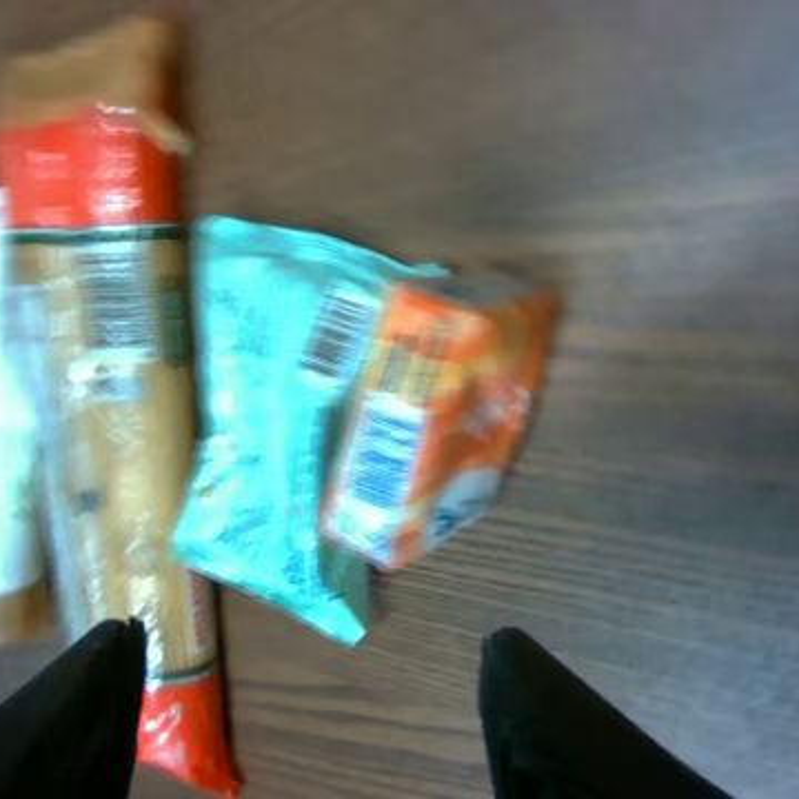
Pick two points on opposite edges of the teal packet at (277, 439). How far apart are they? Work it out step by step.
Actual span ≈ 12.3 cm
Edge pixels: (244, 589), (323, 236)
Apparent span = √((323 − 244)² + (589 − 236)²) = 362 px
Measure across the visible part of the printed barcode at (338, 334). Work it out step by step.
Actual span ≈ 2.2 cm
Edge pixels: (323, 373), (352, 301)
Apparent span = √((352 − 323)² + (373 − 301)²) = 78 px
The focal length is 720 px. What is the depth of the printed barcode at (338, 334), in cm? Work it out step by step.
Depth = focal length × actual span / apparent span = 720 × 2.2 / 78 = 20.3 cm
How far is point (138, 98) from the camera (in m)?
0.242
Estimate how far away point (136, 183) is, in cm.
25.0
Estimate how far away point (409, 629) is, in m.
0.251
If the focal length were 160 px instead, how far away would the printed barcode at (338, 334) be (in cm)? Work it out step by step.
Depth = focal length × actual span / apparent span = 160 × 2.2 / 78 = 4.5 cm
